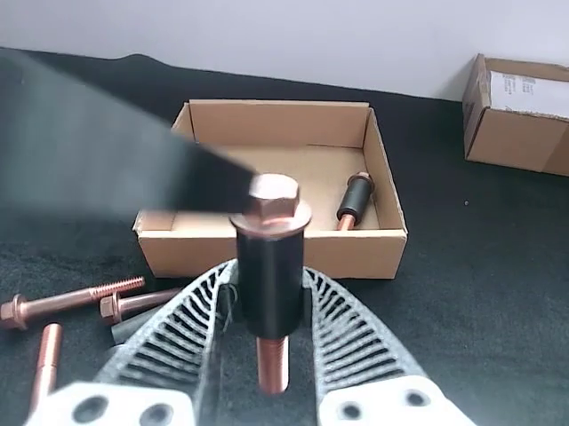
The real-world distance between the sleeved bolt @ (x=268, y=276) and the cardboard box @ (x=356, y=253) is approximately 14 centimetres.
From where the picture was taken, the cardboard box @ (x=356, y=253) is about 24 centimetres away.
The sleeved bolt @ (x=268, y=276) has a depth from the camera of 11 centimetres.
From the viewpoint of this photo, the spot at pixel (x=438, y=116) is 41 centimetres away.
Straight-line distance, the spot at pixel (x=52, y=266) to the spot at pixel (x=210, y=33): 30 centimetres.
